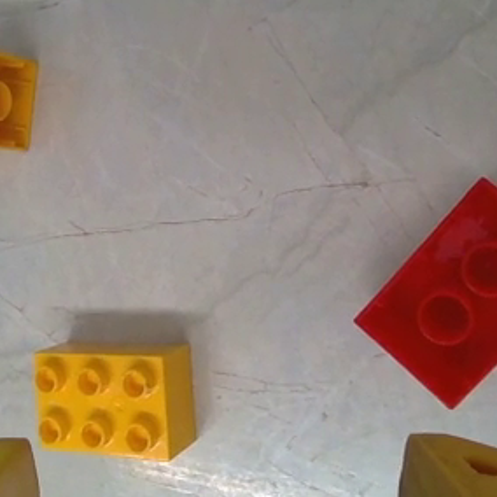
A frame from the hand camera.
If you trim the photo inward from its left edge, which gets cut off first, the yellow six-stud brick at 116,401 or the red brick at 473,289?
the yellow six-stud brick
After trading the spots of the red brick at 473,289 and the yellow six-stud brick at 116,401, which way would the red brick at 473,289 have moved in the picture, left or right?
left
